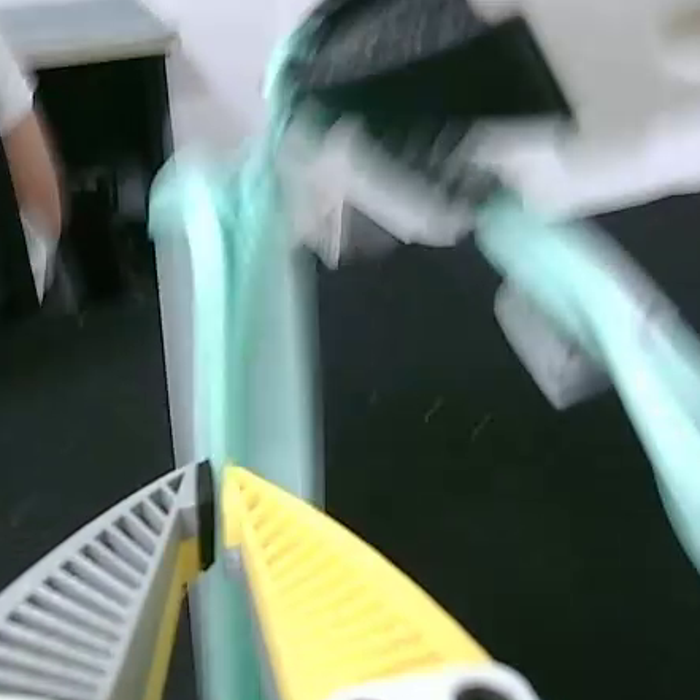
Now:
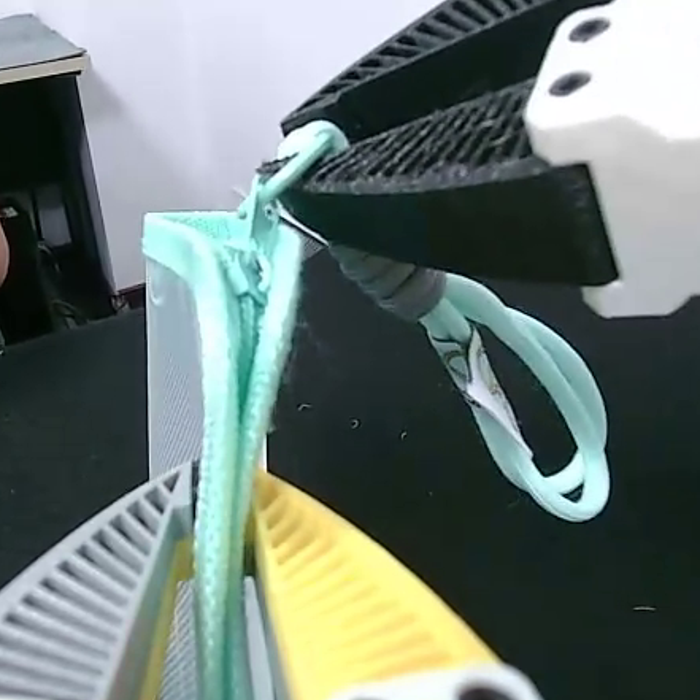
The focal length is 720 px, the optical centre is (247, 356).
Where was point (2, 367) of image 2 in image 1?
[81, 338]
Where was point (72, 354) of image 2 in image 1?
[147, 332]
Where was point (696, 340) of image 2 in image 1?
out of view
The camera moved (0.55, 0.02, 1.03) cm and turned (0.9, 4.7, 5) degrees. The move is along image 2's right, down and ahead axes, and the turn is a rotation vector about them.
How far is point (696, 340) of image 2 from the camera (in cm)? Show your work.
Match in image 1: out of view, so can't triangulate
Depth by eye ≈ 43.9 cm
